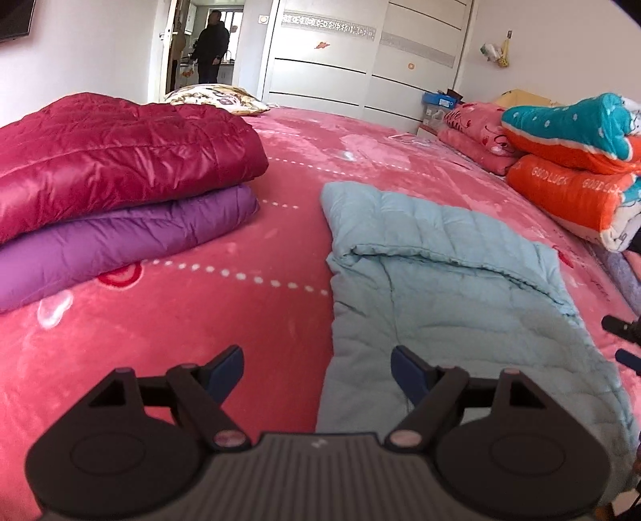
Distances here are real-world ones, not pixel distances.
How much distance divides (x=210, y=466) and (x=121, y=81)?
107.28 inches

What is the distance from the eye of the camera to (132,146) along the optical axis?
0.670 feet

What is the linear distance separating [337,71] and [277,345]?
2384 millimetres

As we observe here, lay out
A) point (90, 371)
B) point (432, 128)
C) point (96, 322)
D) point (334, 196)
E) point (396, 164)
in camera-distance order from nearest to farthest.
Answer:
point (90, 371) < point (96, 322) < point (334, 196) < point (396, 164) < point (432, 128)

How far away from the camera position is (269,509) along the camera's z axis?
40 millimetres

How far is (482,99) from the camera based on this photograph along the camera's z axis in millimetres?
1668

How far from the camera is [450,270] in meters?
0.31

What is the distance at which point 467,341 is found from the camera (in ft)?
0.80

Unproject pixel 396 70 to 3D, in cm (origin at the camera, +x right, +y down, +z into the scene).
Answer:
(61.4, -168.9, 191.4)

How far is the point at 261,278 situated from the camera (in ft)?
0.94

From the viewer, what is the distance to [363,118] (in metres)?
2.17

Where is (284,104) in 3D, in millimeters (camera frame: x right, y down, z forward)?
(-278, -1380, 2046)

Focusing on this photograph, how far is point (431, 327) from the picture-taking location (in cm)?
25.5

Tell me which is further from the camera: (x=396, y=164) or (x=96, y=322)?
(x=396, y=164)

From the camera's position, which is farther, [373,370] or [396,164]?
[396,164]

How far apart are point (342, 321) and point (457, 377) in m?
0.16

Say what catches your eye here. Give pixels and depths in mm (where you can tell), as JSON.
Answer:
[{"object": "folded purple coat", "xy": [112, 245], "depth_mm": 221}, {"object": "person", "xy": [210, 46]}, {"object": "light blue quilted coat", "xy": [453, 281], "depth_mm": 300}, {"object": "folded crimson coat", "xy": [120, 156], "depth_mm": 194}, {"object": "patterned pillow", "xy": [218, 98]}, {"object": "pink bed cover", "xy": [200, 321], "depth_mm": 229}]

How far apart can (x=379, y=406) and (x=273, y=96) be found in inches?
95.31
